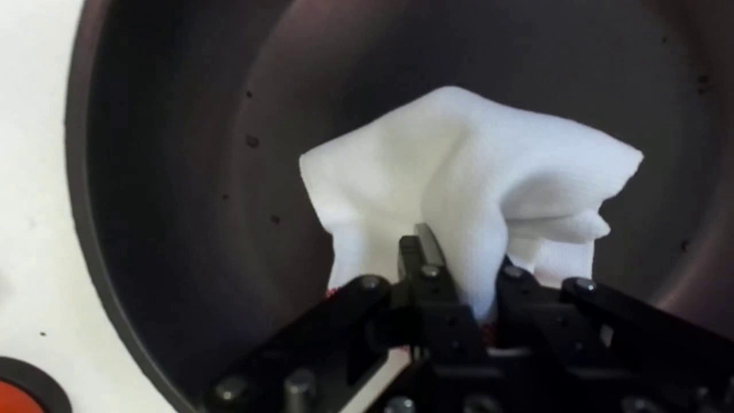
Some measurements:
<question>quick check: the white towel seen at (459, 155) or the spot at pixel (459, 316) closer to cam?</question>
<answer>That's the spot at pixel (459, 316).</answer>
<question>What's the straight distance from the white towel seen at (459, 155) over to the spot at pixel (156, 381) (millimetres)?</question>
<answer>They're about 143 millimetres apart.</answer>
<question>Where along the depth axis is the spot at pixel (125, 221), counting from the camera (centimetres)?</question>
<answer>The camera is 15.8 centimetres from the spot at pixel (125, 221).</answer>
